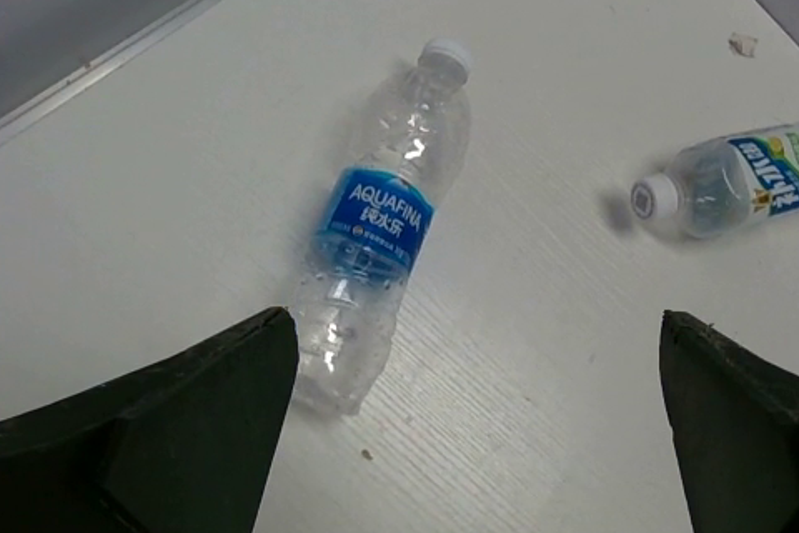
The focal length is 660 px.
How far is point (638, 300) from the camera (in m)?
0.447
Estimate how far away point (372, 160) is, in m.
0.347
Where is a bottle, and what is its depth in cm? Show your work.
Position in the image: (413, 132)
Edge pixels: (329, 204), (422, 241)
Size in pixels = √((422 - 329)² + (241 - 204)²) = 100 px
Real size ≈ 5.2 cm
Distance from the camera = focal length × real size / size in pixels = 660 × 5.2 / 100 = 34.3 cm
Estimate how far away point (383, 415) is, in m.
0.369
